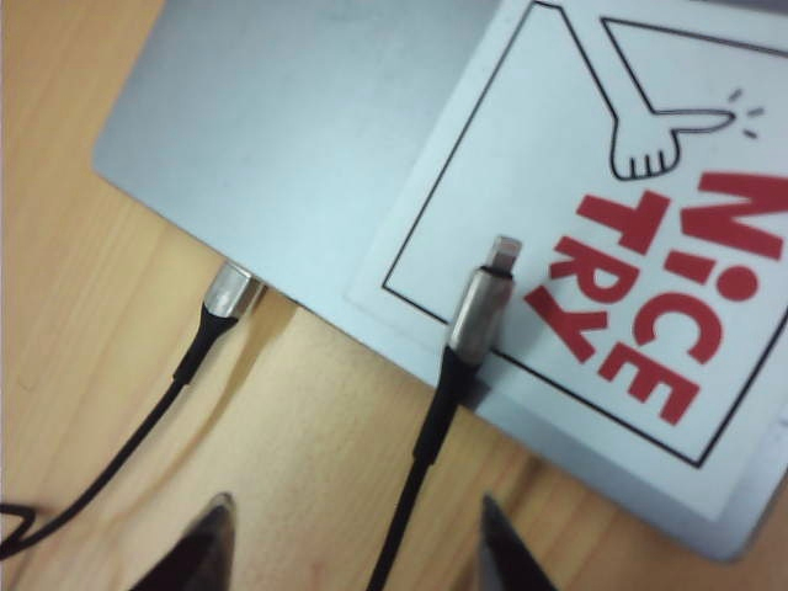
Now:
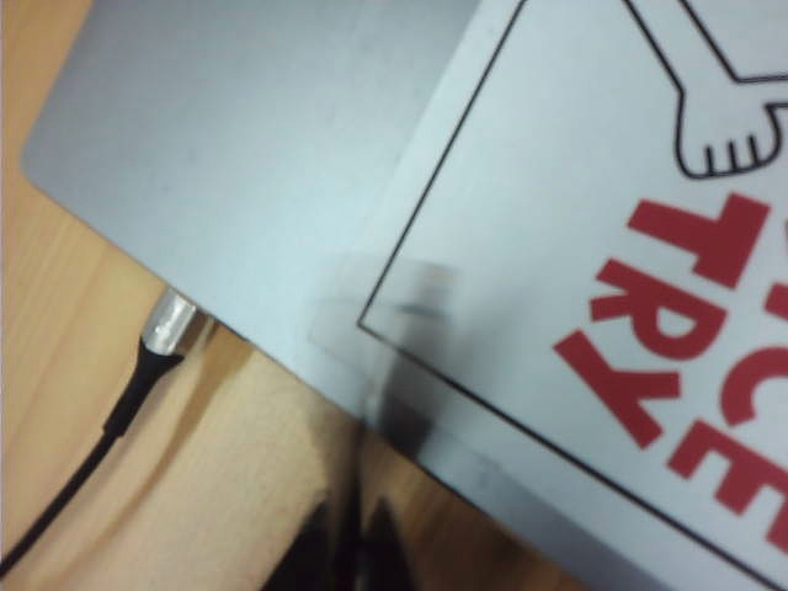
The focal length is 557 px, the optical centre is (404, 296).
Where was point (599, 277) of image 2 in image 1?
[555, 248]
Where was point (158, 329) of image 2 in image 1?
[218, 296]
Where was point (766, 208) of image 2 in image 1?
[668, 200]
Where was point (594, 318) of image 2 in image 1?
[551, 277]
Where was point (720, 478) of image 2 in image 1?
[632, 379]
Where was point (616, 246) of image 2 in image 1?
[568, 227]
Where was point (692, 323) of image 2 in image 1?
[616, 278]
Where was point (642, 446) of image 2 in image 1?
[581, 361]
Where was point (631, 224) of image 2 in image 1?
[578, 212]
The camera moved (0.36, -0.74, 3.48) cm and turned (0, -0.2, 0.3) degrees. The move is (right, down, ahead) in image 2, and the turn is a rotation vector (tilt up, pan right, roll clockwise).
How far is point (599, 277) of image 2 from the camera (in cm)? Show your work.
Match in image 1: (555, 248)
Lens distortion: small
With the camera's turn undone = (555, 248) rotated by (0, 0.2, -0.3) degrees = (557, 247)
Disparity in x = 557 - 599 = -42 px
Pixels from centre = 557 - 404 = 153 px
Depth = (focal length * move right - pixels from centre * move ahead) / disparity = (557 * 0.36 - 153 * 3.48) / (-42) = (200.52 - 532.44) / (-42) = -331.92 / (-42) = 7.9 cm
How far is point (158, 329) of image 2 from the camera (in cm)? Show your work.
Match in image 1: (218, 296)
Lens distortion: small
With the camera's turn undone = (218, 296) rotated by (0, 0.2, -0.3) degrees = (220, 297)
Disparity in x = 220 - 158 = 62 px
Pixels from centre = 220 - 404 = -184 px
Depth = (focal length * move right - pixels from centre * move ahead) / disparity = (557 * 0.36 - (-184) * 3.48) / 62 = (200.52 - (-640.32)) / 62 = 840.84 / 62 = 13.6 cm
